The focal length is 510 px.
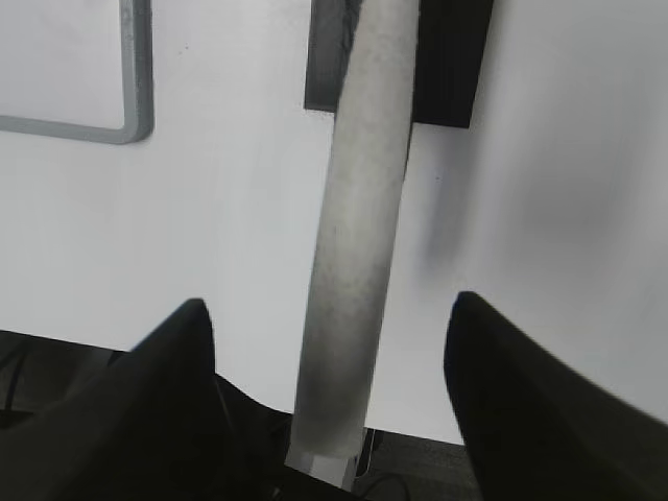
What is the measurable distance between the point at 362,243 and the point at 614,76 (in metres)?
0.181

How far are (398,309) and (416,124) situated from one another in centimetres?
10.2

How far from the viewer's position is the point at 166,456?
0.091m

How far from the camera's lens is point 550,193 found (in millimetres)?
252

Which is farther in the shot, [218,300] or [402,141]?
[218,300]

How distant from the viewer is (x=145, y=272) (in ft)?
0.969

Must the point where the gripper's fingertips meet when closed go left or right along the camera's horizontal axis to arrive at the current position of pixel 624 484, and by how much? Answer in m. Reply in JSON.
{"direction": "right", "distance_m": 0.032}

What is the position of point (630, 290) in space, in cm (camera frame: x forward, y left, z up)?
(26.5, -15.1, -3.1)

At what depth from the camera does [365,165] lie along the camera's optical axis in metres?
0.109

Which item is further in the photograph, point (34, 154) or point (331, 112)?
point (34, 154)

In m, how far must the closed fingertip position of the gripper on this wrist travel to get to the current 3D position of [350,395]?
0.015

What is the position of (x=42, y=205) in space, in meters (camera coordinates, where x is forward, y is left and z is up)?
(0.288, 0.164, 0.015)

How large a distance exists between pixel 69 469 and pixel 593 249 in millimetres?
256

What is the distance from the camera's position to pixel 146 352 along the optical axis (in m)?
0.092

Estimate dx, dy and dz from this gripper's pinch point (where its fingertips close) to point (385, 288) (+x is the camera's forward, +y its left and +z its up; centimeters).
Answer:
(0.0, -1.3, 1.2)

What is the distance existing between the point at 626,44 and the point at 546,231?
0.091 m

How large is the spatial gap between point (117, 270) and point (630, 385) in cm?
29.6

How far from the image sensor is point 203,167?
268 mm

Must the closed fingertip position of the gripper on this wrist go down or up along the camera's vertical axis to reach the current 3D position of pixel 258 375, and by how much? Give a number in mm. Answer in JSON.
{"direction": "down", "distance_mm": 62}

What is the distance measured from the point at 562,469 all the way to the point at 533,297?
0.720ft

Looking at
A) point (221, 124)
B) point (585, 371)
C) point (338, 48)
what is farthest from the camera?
point (585, 371)

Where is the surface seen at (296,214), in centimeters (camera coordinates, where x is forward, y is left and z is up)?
(27.1, 2.1, 0.9)

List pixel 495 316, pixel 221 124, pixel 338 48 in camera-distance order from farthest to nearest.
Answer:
pixel 221 124 → pixel 338 48 → pixel 495 316

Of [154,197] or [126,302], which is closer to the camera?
[154,197]

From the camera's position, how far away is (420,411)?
0.309 metres

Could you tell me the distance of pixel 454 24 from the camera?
0.226 meters

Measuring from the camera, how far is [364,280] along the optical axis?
4.52 inches
